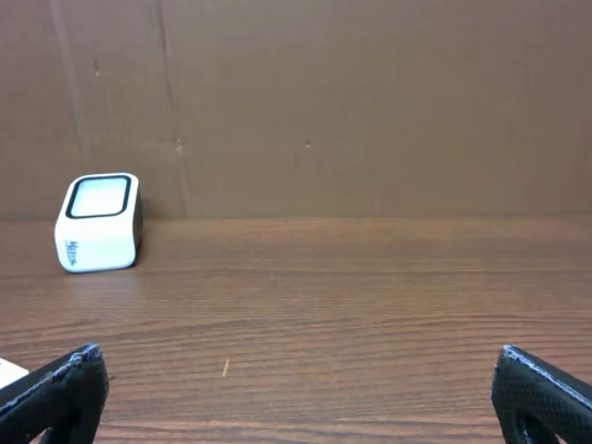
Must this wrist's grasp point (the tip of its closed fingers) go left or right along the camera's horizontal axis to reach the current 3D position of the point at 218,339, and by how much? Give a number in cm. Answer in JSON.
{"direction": "left", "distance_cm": 7.4}

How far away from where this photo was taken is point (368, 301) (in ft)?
1.449

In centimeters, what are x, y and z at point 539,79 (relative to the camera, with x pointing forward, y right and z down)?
(57.4, 35.3, -20.7)

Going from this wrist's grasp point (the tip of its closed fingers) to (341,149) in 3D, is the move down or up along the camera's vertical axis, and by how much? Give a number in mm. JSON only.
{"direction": "up", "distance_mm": 145}

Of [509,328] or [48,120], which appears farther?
[48,120]

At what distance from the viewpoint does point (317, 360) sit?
358 mm

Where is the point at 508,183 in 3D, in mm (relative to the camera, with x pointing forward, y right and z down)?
(639, 342, -62)

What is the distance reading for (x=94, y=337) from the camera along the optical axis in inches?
15.23

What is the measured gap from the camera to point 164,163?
61.7 cm

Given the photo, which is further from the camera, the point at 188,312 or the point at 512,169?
the point at 512,169

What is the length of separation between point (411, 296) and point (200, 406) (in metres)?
0.253

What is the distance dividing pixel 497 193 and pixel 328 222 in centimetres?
28.0

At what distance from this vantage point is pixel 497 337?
15.20 inches

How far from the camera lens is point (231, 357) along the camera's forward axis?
1.192 feet

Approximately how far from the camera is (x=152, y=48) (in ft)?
1.801

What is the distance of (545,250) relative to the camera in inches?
21.52

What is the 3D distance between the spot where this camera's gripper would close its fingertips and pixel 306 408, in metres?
0.243

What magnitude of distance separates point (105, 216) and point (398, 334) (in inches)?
14.58

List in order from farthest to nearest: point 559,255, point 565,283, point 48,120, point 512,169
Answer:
point 512,169
point 48,120
point 559,255
point 565,283

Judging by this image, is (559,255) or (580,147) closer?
(559,255)

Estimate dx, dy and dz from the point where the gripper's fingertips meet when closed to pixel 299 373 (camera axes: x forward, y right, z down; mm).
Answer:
(251, 2, 96)

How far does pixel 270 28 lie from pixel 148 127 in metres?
0.228

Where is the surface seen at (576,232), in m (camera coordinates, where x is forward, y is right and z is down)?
(0.599, 0.424, 0.016)

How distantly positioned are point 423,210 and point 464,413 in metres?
0.395

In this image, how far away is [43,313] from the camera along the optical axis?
42.2cm

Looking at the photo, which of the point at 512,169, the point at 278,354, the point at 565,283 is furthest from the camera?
the point at 512,169

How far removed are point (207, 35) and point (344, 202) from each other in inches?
12.51
